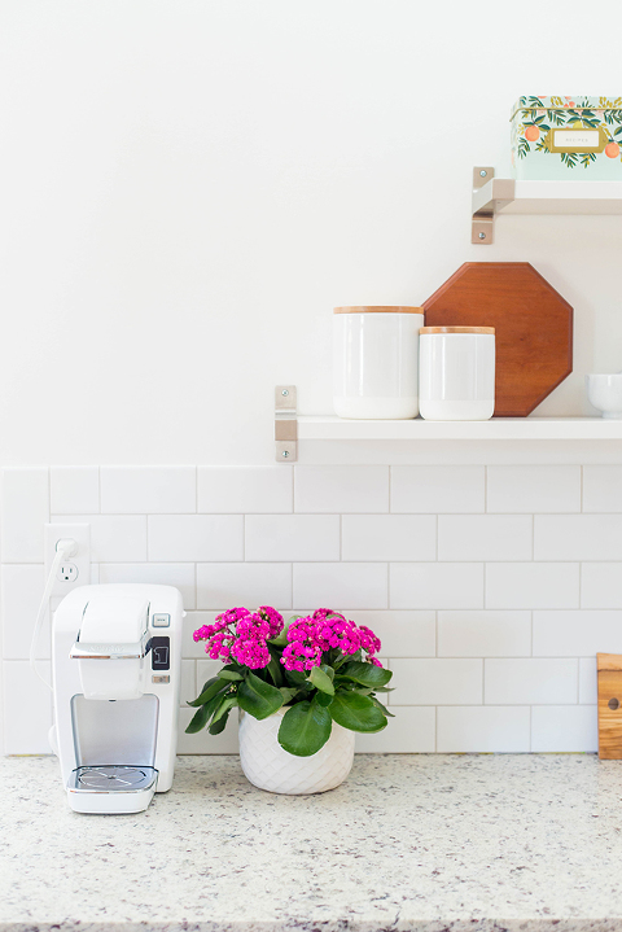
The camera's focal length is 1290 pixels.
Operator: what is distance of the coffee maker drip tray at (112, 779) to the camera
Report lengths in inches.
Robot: Depth: 69 in.
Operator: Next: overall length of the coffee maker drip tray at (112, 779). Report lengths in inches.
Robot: About 5 in, I think.
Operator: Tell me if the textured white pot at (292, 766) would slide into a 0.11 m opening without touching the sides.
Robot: no
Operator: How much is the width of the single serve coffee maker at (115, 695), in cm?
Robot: It measures about 17 cm.
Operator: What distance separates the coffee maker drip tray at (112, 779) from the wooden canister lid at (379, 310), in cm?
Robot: Around 74 cm, point to point.
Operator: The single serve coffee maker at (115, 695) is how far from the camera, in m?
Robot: Maybe 1.71 m.
